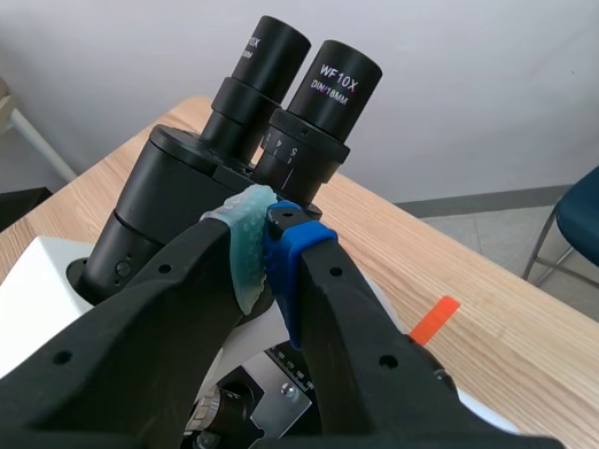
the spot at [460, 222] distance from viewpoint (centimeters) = 148.8
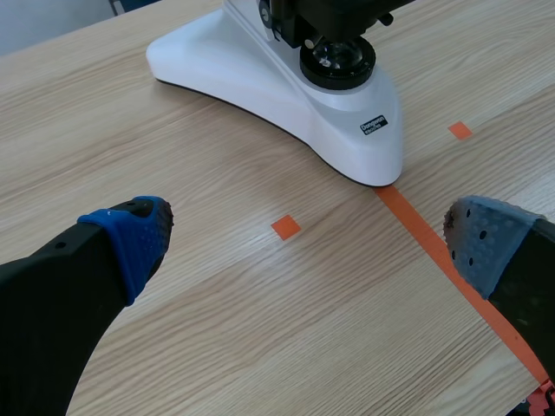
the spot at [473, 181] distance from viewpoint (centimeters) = 32.9
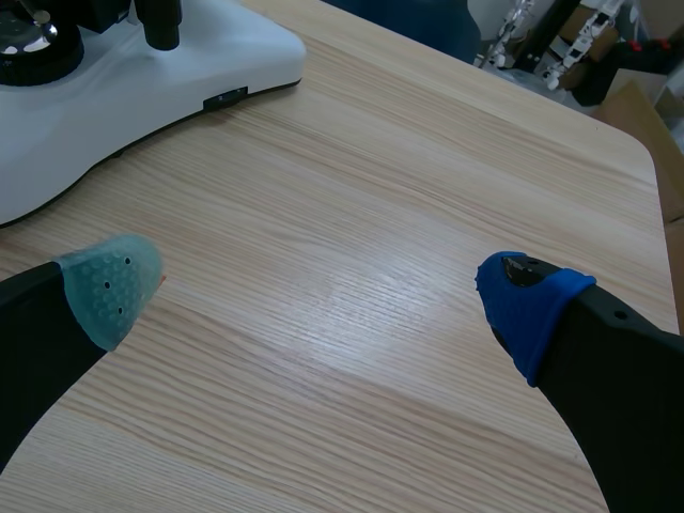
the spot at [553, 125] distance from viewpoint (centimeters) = 48.4
